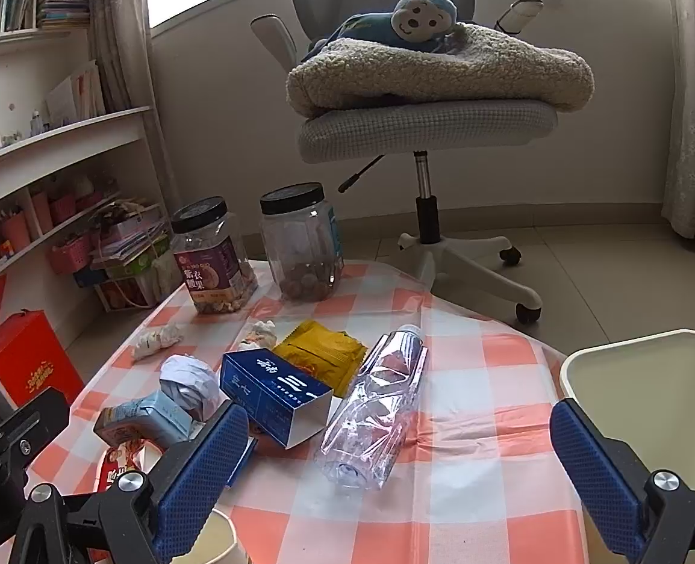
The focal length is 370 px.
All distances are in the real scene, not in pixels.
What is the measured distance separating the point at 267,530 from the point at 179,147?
4.854ft

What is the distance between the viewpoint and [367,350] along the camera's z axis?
41.7 centimetres

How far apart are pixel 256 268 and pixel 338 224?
784mm

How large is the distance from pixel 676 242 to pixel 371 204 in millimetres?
1194

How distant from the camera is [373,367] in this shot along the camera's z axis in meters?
0.321

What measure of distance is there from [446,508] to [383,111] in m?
0.537

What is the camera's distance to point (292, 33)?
1085mm

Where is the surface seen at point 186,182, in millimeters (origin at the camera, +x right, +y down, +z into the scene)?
(-681, -418, 1418)

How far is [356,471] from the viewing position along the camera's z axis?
24.0 centimetres

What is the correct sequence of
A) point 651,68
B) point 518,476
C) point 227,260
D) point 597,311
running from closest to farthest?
point 518,476
point 227,260
point 597,311
point 651,68

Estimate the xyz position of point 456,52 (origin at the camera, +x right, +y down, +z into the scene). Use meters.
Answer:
(0.184, -0.427, 0.568)

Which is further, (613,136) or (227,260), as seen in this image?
(613,136)

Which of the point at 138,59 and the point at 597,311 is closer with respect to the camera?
the point at 597,311

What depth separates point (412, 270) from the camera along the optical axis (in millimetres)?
903

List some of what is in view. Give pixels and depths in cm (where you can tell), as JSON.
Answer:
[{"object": "crushed clear plastic bottle", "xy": [380, 405]}, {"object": "yellow packet", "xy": [323, 357], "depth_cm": 39.1}, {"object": "dark blue box", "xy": [275, 393], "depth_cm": 30.4}]

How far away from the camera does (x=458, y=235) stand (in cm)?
132.8

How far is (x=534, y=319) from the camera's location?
783 millimetres

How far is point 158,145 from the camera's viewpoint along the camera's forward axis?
1.284 metres
